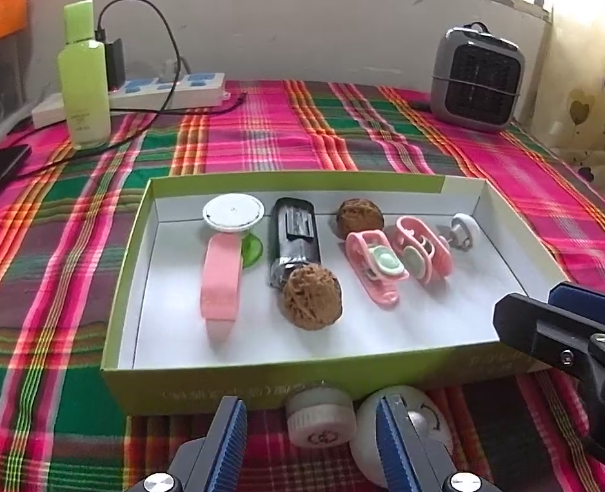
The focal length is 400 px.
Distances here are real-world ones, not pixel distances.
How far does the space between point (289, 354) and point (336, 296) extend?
0.04 metres

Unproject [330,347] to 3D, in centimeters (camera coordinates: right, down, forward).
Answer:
(1.4, 5.0, 19.1)

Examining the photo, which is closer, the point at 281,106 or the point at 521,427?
the point at 521,427

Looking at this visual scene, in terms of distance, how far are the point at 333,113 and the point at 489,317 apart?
329 millimetres

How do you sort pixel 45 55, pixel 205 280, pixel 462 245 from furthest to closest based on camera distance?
pixel 45 55 > pixel 462 245 > pixel 205 280

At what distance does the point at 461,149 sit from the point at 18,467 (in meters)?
0.47

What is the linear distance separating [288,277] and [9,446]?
0.17 meters

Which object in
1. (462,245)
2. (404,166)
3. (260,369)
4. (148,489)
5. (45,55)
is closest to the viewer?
(148,489)

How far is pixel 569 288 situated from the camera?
5.46 inches

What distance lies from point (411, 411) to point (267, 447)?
0.06 metres

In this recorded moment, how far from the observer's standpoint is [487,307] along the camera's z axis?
0.724 ft

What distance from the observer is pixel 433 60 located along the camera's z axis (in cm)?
64.7

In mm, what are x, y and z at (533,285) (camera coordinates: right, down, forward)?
(150, 21, 227)

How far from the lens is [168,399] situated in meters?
0.14

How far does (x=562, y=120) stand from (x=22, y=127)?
0.91m

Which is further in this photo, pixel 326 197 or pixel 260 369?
pixel 326 197

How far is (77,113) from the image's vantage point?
337 mm

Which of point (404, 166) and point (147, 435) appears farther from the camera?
point (404, 166)

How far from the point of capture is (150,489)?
0.221 ft

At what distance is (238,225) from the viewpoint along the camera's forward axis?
210mm

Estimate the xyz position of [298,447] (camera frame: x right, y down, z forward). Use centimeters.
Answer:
(-0.2, 8.3, 15.0)

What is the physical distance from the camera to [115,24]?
1.736 feet

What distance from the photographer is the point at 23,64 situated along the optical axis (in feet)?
1.66
